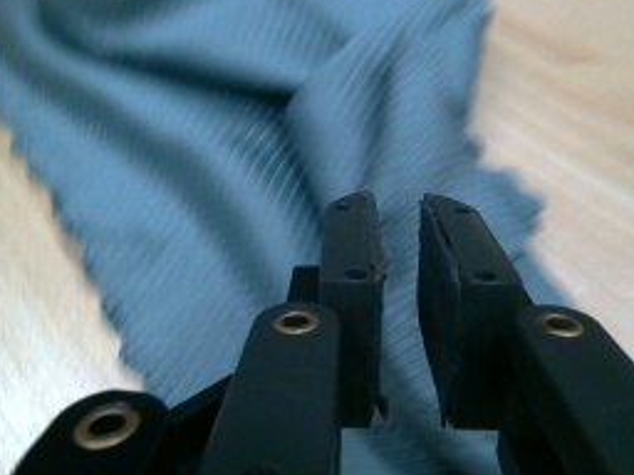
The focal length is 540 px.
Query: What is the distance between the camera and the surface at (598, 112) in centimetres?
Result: 17.1 centimeters
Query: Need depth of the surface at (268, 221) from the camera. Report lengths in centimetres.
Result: 13.6 centimeters
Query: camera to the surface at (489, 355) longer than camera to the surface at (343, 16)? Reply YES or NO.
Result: NO
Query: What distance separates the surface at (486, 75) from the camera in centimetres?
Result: 18.1 centimeters
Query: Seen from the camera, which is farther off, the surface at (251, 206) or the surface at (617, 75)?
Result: The surface at (617, 75)
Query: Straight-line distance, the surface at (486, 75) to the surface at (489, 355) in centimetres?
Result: 13.5 centimeters
